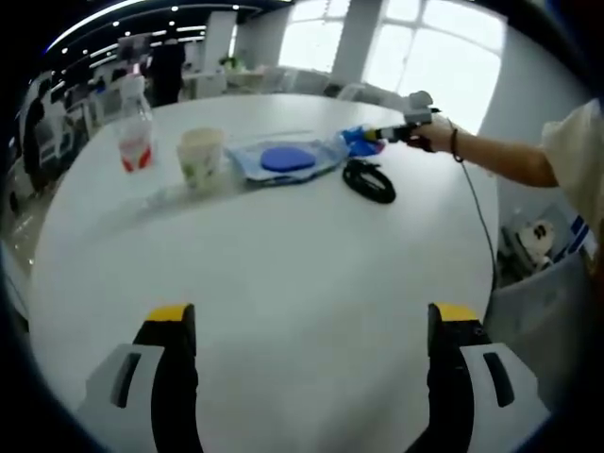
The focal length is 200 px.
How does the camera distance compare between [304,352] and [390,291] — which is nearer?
[304,352]

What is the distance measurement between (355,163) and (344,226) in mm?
175

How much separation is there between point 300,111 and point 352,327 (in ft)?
2.44

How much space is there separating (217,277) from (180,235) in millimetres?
75

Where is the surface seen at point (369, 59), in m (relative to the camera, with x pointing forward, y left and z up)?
(2.010, -0.818, 2.223)

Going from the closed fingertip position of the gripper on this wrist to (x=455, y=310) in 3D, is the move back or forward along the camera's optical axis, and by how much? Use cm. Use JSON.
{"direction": "back", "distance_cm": 4.3}

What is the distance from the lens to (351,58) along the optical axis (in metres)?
2.17

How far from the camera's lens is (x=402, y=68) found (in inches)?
69.97

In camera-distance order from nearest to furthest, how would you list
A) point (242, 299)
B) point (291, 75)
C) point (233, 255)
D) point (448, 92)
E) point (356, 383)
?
1. point (356, 383)
2. point (242, 299)
3. point (233, 255)
4. point (448, 92)
5. point (291, 75)

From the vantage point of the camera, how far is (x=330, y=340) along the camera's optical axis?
0.505ft

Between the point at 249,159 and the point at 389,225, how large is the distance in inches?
9.78

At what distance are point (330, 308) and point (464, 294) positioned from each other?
8.18 inches

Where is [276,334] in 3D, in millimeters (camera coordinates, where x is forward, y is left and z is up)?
(150, 28, -96)

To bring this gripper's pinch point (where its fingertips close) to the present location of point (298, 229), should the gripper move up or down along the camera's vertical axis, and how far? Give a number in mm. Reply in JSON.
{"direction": "up", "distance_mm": 40}

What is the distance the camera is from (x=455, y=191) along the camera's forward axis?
18.92 inches

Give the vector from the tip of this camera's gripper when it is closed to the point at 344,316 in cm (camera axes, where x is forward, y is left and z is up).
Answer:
(4.9, -3.6, -4.0)

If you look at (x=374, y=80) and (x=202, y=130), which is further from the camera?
(x=374, y=80)

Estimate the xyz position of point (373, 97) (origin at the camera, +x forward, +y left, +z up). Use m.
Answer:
(2.239, -0.851, 1.665)

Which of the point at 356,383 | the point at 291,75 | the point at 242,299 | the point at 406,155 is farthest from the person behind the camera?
the point at 291,75

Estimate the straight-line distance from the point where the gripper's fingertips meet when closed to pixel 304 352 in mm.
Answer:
61

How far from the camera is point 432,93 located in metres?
1.65

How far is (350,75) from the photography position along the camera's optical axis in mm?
2329

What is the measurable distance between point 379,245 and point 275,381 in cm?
20.2

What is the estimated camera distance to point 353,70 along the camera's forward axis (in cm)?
225.1

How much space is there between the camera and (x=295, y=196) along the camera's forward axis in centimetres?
29.0

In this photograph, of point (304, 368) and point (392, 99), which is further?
point (392, 99)

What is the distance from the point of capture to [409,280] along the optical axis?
0.22 m
